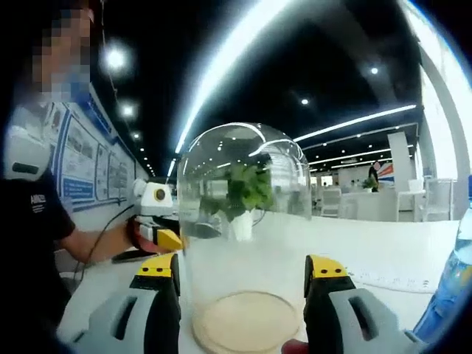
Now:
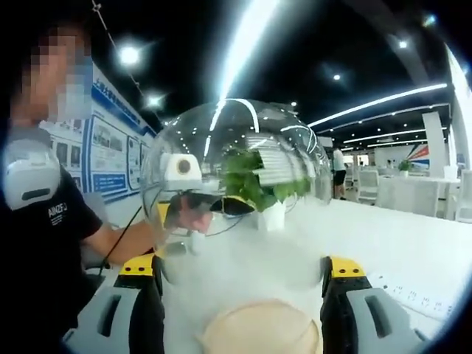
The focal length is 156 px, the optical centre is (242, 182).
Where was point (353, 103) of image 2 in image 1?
[319, 126]
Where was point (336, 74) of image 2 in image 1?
[304, 98]
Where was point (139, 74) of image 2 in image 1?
[119, 80]
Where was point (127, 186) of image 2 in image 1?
[94, 196]
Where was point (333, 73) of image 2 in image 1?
[302, 98]
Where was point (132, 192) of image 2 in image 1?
[98, 203]
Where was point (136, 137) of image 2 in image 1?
[106, 146]
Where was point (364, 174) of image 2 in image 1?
[328, 193]
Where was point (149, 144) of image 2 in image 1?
[118, 155]
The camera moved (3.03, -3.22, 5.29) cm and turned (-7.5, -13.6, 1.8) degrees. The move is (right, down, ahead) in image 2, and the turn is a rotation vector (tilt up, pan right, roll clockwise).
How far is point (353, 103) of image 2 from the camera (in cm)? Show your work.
Same point in image 1: (319, 126)
Lens distortion: too large to triangulate
Depth by eye ≈ 285.7 cm
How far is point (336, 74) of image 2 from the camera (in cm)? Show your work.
Same point in image 1: (304, 98)
Lens distortion: too large to triangulate
Depth by eye ≈ 204.4 cm
